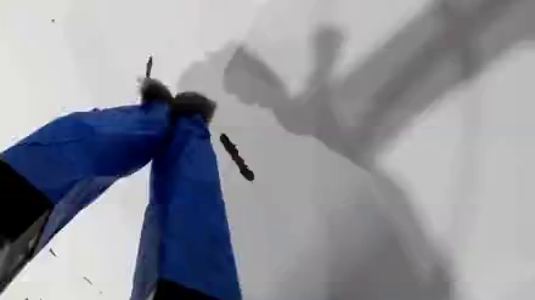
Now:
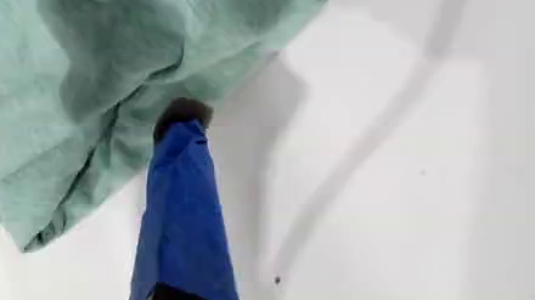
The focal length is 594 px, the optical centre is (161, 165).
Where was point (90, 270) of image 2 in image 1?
out of view
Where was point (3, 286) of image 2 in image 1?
out of view
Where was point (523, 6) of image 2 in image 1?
out of view
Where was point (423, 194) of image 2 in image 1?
out of view
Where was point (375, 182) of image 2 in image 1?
out of view
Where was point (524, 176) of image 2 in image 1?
out of view
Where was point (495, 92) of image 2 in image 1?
out of view
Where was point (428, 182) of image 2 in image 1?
out of view
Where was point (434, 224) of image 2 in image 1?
out of view
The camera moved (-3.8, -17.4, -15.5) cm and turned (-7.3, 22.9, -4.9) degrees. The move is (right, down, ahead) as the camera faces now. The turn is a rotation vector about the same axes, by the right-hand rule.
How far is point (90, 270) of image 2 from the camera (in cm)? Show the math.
Match in image 1: out of view, so can't triangulate
Estimated depth ≈ 32.5 cm
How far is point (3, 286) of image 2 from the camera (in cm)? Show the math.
Match in image 1: out of view, so can't triangulate
Estimated depth ≈ 34.5 cm
